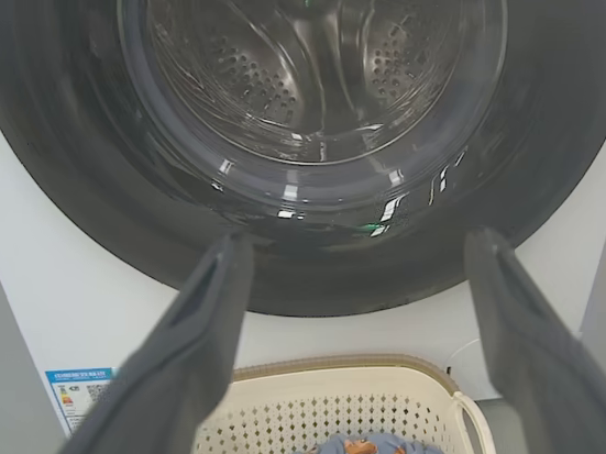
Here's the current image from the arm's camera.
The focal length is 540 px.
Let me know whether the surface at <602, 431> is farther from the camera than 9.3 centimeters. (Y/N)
N
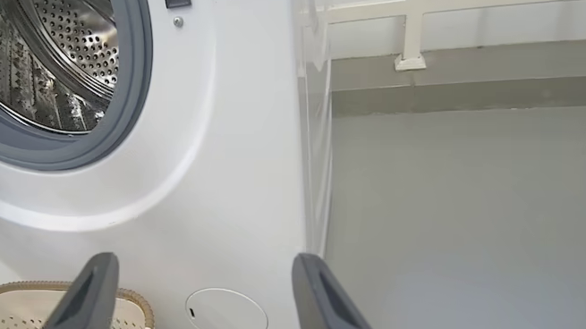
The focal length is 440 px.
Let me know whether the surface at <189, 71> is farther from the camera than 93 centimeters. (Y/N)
N
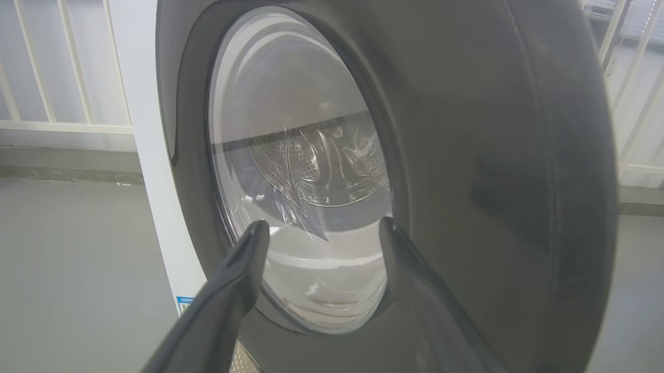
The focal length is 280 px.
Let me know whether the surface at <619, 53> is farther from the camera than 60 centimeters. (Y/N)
Y
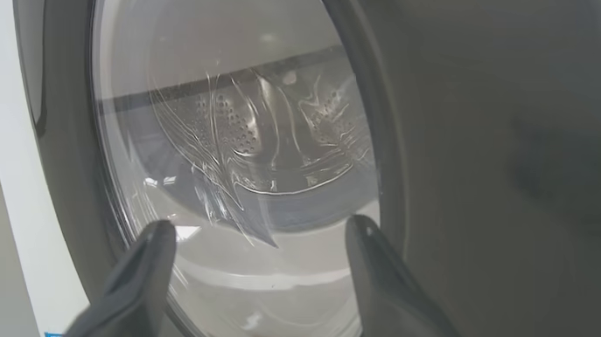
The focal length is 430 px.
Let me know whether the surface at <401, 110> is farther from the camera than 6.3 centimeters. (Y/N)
Y
